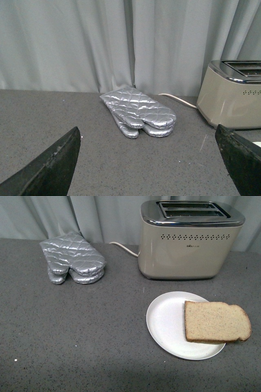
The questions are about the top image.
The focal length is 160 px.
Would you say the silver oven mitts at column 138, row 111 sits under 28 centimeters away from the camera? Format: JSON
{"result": false}

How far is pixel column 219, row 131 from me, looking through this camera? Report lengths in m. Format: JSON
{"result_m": 0.094}

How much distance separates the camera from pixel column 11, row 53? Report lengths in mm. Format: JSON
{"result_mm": 611}

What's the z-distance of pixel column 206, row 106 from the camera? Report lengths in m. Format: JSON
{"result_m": 0.532}

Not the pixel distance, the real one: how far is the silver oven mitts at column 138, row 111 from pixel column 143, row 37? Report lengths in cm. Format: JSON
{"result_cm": 25.1}

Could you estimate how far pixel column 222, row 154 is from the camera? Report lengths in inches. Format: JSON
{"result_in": 3.6}

